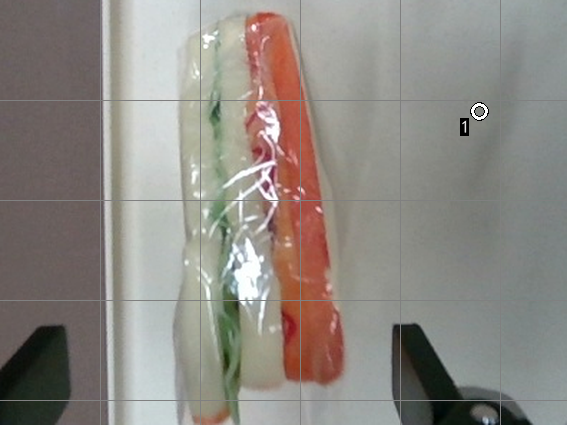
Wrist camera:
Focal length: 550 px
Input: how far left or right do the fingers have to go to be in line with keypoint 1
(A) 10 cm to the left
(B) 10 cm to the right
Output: (B)
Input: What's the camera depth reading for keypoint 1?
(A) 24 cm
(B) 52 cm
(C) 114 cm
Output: (A)
